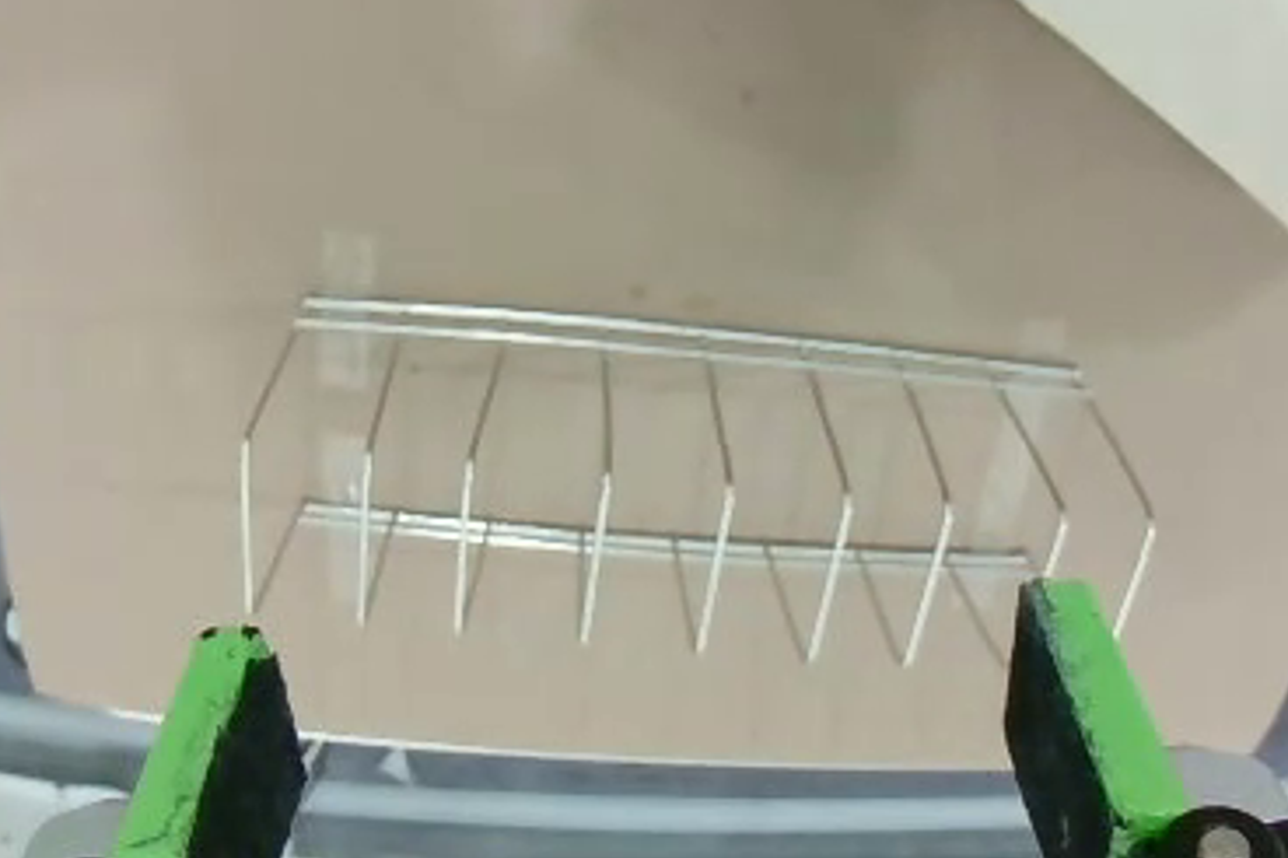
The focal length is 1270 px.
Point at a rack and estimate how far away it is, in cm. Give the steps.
Position in the image: (754, 474)
Opposite edges: (244, 453), (1151, 525)
Size in the image = √((1151 − 244)² + (525 − 453)²) = 910 px
Real size ≈ 37.9 cm
Distance from the camera = focal length × real size ÷ size in the image = 1270 × 37.9 ÷ 910 = 52.9 cm
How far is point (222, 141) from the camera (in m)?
0.432
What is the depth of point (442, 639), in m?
0.522
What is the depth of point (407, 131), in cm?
43.6
